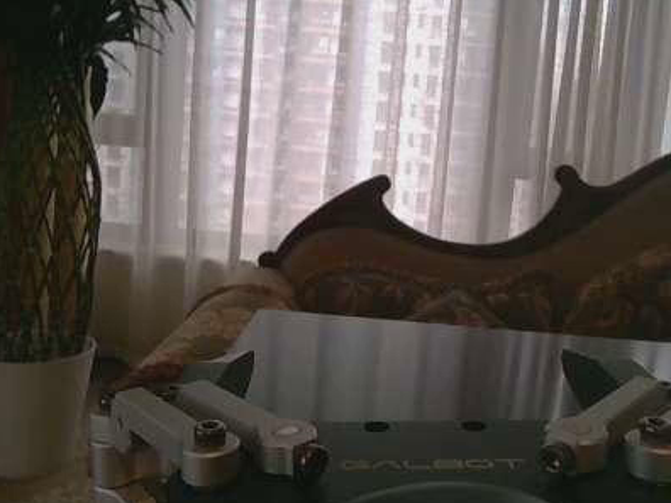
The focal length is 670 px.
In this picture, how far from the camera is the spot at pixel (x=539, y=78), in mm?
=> 2449 mm
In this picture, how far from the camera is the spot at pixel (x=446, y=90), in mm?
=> 2457 mm
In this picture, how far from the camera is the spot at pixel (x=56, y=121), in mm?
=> 1856 mm
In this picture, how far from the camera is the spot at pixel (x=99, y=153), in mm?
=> 2566 mm
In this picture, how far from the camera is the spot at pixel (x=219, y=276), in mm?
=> 2604 mm
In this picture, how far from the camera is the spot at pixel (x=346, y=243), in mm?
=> 1933 mm
